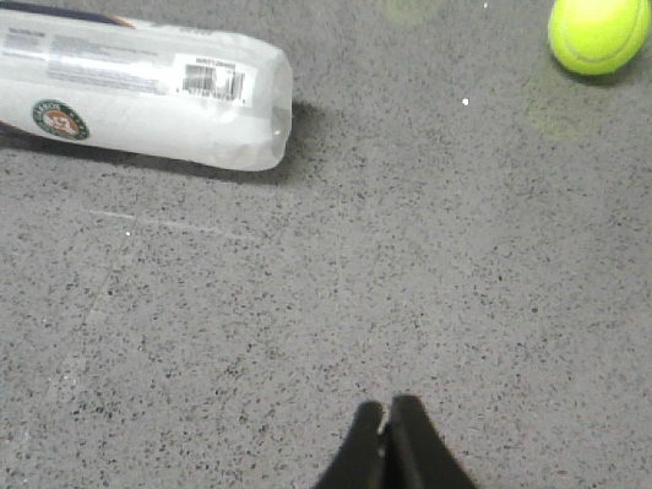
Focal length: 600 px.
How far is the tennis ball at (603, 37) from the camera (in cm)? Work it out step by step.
Actual size ≈ 6.4 cm
Endpoints: (549, 37), (646, 37)
Size in the image = 646 − 549 = 97 px
Depth = focal length × actual size / size in the image = 600 × 6.4 / 97 = 39.6 cm
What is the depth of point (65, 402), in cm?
29.5
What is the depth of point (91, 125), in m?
0.335
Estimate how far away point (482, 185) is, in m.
0.387
